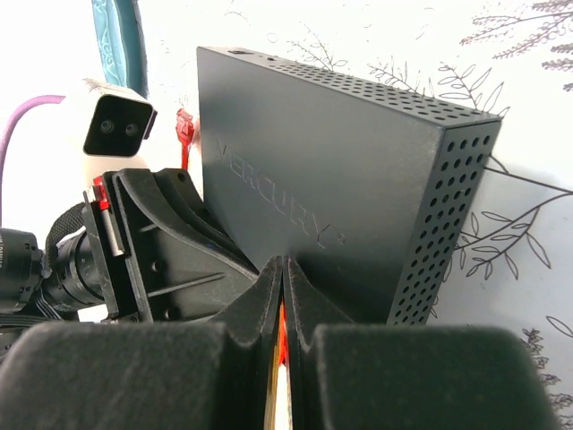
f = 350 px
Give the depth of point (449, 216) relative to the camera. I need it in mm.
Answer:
98 mm, roughly.
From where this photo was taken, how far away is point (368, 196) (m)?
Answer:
Roughly 0.103 m from the viewpoint.
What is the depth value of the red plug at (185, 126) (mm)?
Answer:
279 mm, roughly.
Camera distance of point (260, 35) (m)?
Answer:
It's 0.179 m away.
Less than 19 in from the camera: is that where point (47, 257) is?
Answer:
yes
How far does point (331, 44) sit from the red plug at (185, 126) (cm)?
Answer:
17.3 cm
